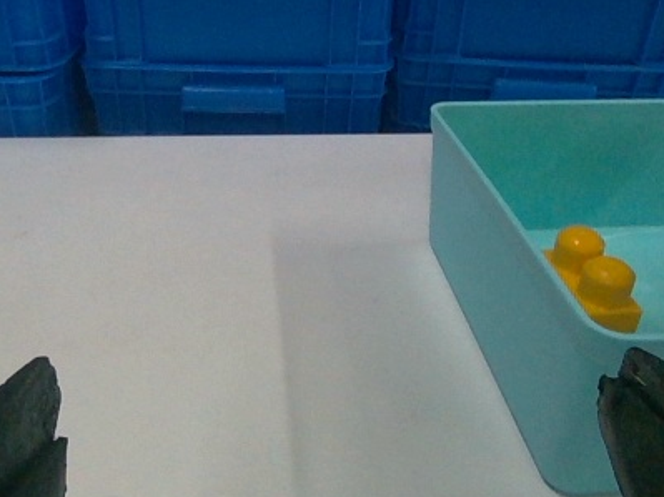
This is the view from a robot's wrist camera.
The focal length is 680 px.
Prompt: How far would I have to move to get from the point at (393, 9) to the box near (498, 298) in a straight line? (in cm) No need to be exact.
Response: 43 centimeters

Prompt: does the camera sit more than 60 centimeters from the box near (498, 298)
Answer yes or no.
Response: No

Prompt: Can you tell me whether the point at (393, 9) or the point at (77, 341) is closer to the camera?
Response: The point at (77, 341)

Prompt: Where along the depth axis is the point at (456, 343), counting from the camera? (in cm) No need to be exact.
Response: 40 centimeters

Prompt: What's the depth to the point at (300, 98)? (in cm) No need to be exact.
Response: 67 centimeters

Prompt: Does the point at (543, 346) or the point at (561, 261) sit farther from the camera?
Response: The point at (561, 261)

Prompt: Estimate the distance between the camera and the point at (548, 305). (in cm) No need to be exact.
Response: 28 centimeters

